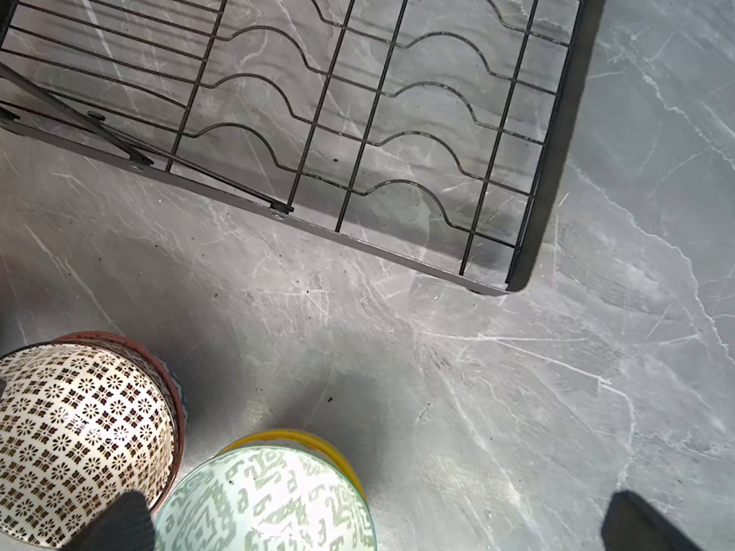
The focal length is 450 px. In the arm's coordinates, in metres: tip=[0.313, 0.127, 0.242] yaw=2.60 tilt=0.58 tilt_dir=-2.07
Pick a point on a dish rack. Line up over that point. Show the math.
Dish rack: at (344, 85)
Spot straight below the gripper: (389, 372)
Gap right in the picture ≈ -0.033 m
Gap up in the picture ≈ 0.200 m
Picture right, in the arm's axes = (cos(yaw), sin(yaw)) = (cos(2.60), sin(2.60)) = (-0.857, 0.516)
Picture up, in the arm's axes = (-sin(yaw), cos(yaw)) = (-0.516, -0.857)
Move = gap right × picture right + gap up × picture up = -0.033 × (-0.857, 0.516) + 0.200 × (-0.516, -0.857) = (-0.075, -0.188) m
New position = tip + move = (0.313, 0.127) + (-0.075, -0.188) = (0.238, -0.061) m
Length of the move = √((-0.075)² + (-0.188)²) = 0.202 m
Already lined up (within 0.02 m)? 0.202 ≥ 0.02, so no
